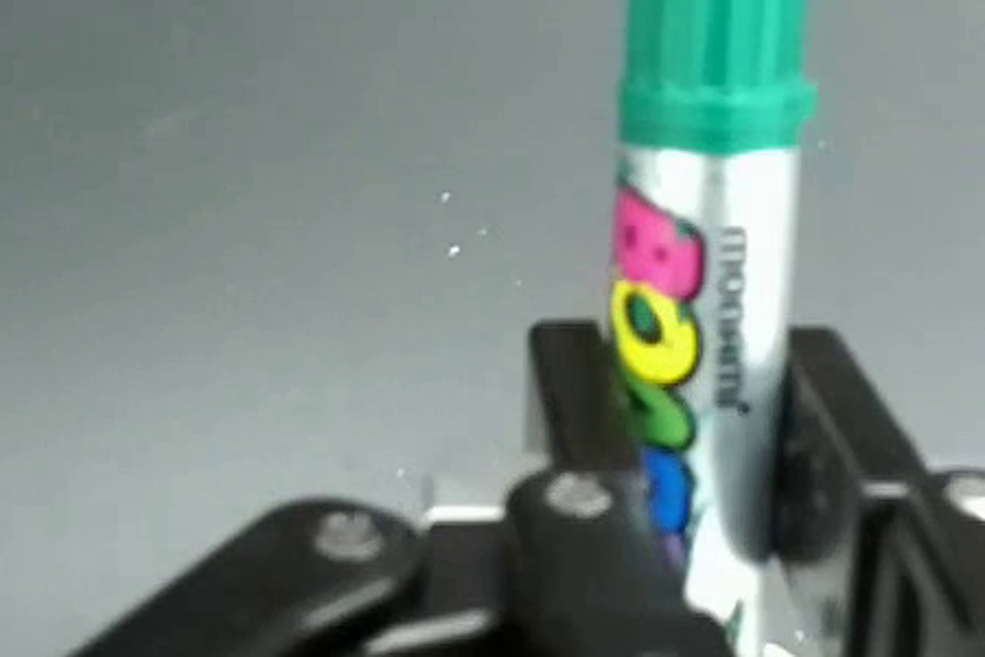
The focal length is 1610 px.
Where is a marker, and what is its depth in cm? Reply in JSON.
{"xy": [714, 27], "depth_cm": 14.9}
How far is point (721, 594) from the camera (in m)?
0.16
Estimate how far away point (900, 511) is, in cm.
13.1
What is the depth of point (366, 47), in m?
0.36
